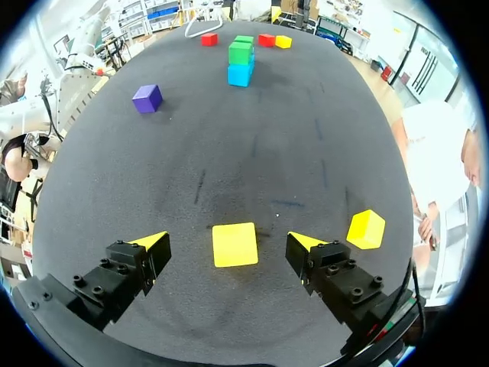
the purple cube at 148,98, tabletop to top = 31 millimetres
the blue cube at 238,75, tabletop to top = 31 millimetres
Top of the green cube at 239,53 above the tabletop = 60 millimetres
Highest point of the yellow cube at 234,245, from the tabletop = 31 millimetres
